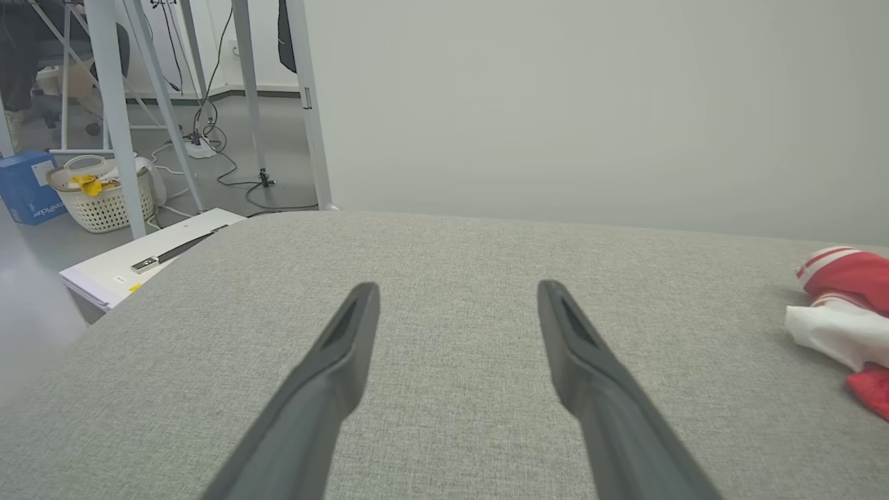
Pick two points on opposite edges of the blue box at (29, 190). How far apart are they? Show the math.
Actual span ≈ 19.1 cm
Opposite edges: (17, 154), (40, 222)
Span in the image = √((40 − 17)² + (222 − 154)²) = 72 px
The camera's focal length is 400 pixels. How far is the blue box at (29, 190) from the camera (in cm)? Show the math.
Depth = focal length × actual span / span in the image = 400 × 19.1 / 72 = 106.1 cm
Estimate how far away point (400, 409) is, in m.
0.223
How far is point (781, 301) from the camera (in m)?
0.305
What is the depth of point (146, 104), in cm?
210.3
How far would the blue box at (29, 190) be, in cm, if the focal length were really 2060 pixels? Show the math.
Depth = focal length × actual span / span in the image = 2060 × 19.1 / 72 = 546.5 cm
